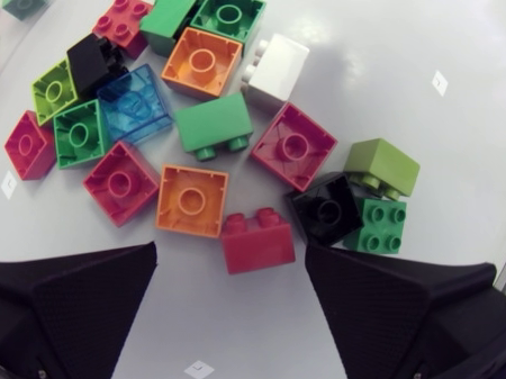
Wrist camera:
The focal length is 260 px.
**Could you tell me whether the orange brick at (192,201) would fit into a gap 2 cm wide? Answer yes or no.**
no

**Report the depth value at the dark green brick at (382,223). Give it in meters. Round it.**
0.12 m or so.

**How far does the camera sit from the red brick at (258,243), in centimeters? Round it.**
Approximately 11 cm.

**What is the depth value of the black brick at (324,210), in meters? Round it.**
It's about 0.13 m away.

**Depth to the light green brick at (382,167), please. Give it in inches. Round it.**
Maybe 4 in.

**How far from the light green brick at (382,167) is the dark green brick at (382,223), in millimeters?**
Best guess: 35 mm.

